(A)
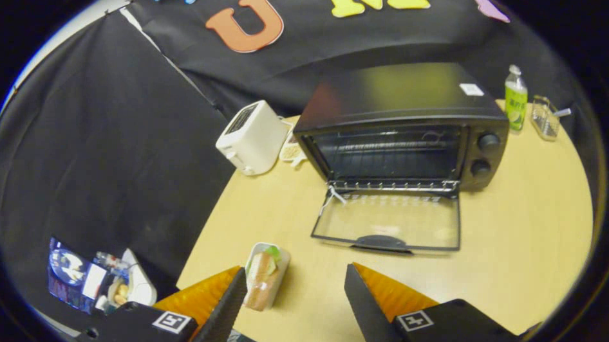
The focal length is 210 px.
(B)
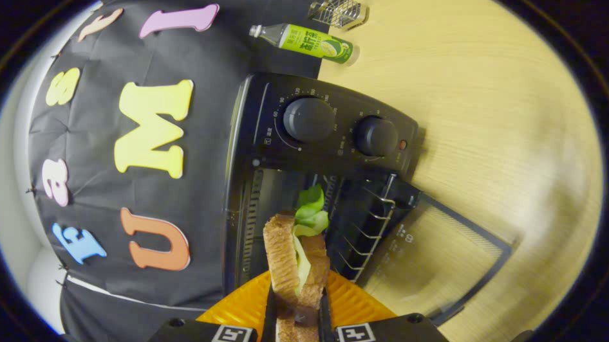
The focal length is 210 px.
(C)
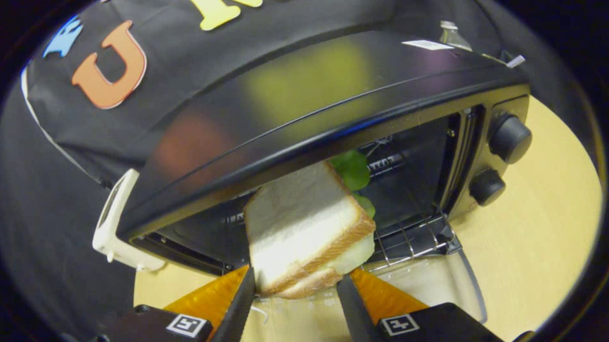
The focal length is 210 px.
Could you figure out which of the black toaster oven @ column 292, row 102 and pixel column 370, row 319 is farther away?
The black toaster oven @ column 292, row 102
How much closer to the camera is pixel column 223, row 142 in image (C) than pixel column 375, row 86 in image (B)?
19.3 cm
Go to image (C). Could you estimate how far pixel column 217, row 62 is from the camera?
43.9 cm
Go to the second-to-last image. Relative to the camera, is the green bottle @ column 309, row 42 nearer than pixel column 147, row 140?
Yes
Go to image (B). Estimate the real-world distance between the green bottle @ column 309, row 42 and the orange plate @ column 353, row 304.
40.6 cm
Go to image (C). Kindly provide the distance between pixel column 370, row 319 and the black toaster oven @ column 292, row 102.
13.5 cm
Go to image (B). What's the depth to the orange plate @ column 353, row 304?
7.8 cm
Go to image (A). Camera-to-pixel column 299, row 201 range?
49.3 cm
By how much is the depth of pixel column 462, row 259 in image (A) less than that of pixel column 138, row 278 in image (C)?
9.2 cm
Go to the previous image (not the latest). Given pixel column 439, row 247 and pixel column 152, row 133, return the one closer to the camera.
Pixel column 439, row 247
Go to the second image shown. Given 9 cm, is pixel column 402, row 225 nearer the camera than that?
No
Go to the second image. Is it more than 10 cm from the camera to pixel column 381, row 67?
Yes
